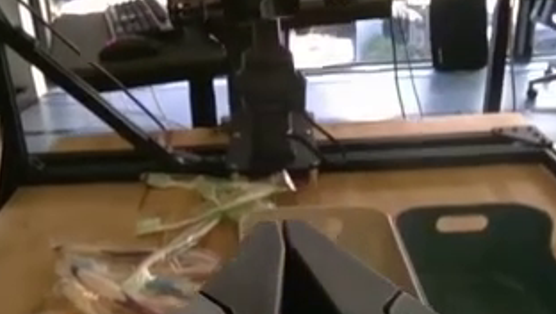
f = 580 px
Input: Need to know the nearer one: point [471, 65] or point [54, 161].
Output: Point [54, 161].
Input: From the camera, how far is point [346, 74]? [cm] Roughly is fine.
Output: Around 372 cm.
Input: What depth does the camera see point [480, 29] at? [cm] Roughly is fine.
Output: Around 341 cm.
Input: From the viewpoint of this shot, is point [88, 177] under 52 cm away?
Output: No.
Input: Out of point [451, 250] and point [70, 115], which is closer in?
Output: Point [451, 250].
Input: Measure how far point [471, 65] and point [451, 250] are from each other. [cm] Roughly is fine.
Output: Around 314 cm.
